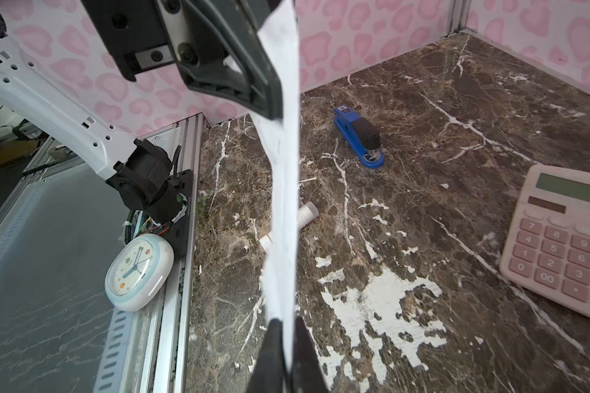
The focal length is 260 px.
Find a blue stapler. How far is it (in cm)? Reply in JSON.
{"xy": [355, 127], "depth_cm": 44.8}
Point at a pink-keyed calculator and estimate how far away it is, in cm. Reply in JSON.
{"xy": [580, 245], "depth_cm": 27.8}
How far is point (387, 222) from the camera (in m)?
0.38
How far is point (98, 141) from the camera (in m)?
0.36
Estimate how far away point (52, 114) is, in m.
0.33
